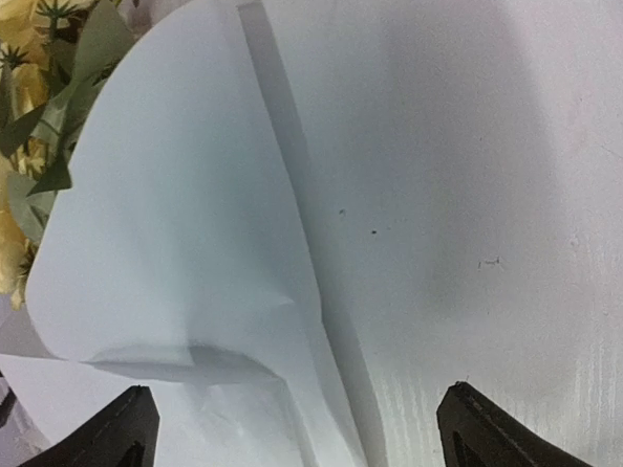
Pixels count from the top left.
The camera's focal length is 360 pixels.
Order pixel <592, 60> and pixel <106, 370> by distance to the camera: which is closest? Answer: pixel <592, 60>
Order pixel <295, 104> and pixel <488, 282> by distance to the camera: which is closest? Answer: pixel <488, 282>
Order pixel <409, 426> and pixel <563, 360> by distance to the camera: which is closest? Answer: pixel <563, 360>
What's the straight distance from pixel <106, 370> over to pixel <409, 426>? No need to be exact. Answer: approx. 0.14 m
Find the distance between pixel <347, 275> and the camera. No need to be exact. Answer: approx. 0.13 m
